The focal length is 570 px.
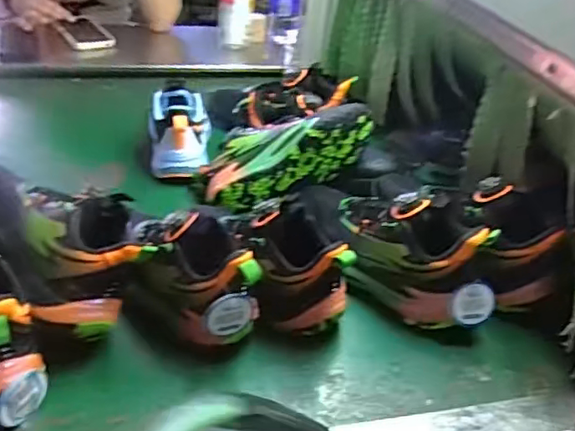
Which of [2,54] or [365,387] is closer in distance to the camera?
[365,387]

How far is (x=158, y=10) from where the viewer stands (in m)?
1.23

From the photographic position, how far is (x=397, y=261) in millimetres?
627

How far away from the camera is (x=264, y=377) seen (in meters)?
0.57

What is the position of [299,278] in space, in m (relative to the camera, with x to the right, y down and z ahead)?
(0.012, 0.064, 0.578)

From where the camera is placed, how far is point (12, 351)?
476mm

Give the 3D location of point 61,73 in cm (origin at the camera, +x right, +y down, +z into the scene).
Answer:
(-44.0, -27.8, 110.9)

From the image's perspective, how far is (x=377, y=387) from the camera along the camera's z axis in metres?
0.57

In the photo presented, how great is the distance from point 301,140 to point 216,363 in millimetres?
292

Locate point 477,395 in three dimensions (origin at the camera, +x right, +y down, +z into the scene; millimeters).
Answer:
(189, 179, 576)

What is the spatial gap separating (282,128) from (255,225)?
20.1 centimetres

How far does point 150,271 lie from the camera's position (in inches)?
22.47

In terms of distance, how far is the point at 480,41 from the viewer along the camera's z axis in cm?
68.5

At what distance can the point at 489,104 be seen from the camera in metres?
0.68

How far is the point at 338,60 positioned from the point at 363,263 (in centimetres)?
55.8

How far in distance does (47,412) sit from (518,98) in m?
0.57

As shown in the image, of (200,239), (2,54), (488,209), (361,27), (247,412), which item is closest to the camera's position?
(247,412)

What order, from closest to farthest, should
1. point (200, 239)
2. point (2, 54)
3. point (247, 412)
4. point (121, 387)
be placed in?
point (247, 412), point (121, 387), point (200, 239), point (2, 54)

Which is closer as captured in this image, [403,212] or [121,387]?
[121,387]

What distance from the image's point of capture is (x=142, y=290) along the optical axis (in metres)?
0.58

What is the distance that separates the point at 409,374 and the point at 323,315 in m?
0.11

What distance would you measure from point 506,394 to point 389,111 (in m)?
0.54

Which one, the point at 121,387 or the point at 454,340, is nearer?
the point at 121,387
